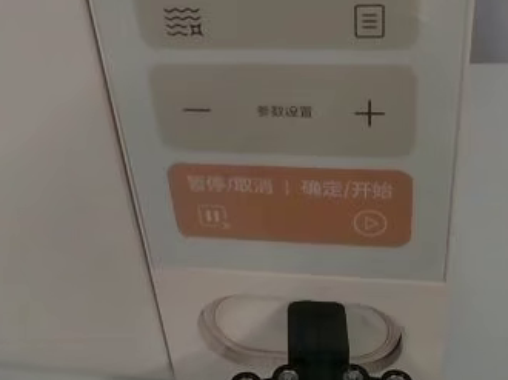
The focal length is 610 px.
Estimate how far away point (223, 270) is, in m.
0.162
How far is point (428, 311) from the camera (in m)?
0.160
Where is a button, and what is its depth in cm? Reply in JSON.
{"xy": [236, 108], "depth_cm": 13.6}
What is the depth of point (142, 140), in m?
0.145
